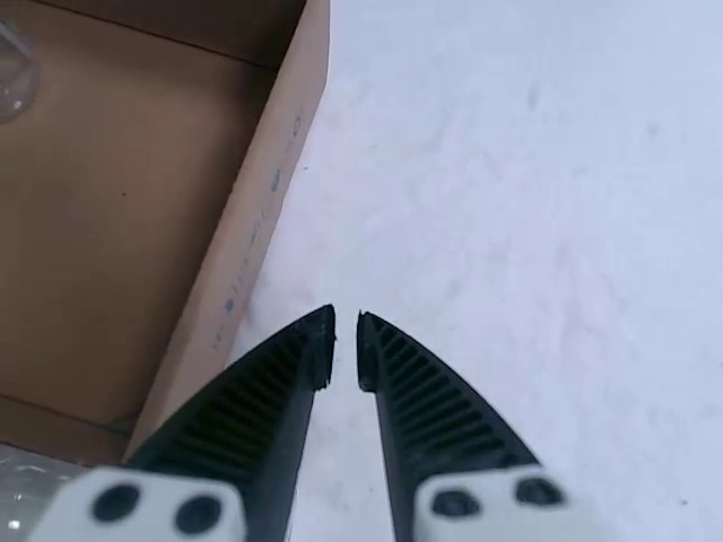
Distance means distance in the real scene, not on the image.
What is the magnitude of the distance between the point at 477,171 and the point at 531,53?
0.072 metres

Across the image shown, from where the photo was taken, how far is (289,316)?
0.661 ft

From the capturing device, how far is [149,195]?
21.6cm

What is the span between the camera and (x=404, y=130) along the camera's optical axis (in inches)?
9.15

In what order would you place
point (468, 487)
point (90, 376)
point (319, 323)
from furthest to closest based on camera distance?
point (90, 376), point (319, 323), point (468, 487)

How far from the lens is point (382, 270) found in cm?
20.9

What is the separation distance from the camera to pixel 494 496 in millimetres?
77

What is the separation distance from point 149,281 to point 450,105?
15.3 cm

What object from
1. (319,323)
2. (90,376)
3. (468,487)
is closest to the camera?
(468,487)

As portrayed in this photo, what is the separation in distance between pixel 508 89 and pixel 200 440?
212mm

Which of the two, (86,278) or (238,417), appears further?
(86,278)

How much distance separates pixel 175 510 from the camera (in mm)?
71

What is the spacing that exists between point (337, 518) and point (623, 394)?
116 millimetres

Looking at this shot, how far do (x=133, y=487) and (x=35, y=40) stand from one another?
24.5 cm

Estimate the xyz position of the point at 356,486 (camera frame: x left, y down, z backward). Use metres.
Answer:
(0.006, 0.076, -0.180)

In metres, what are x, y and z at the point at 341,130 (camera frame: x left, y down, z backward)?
(0.015, -0.064, -0.231)

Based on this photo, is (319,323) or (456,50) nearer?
(319,323)

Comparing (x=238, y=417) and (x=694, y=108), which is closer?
(x=238, y=417)

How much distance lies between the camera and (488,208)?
22.0 cm

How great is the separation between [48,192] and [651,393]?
0.255 m

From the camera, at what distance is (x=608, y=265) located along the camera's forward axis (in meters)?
0.213

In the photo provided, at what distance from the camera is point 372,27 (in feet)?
0.824

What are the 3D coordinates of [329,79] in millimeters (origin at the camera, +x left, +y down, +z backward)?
(21, -90, -240)
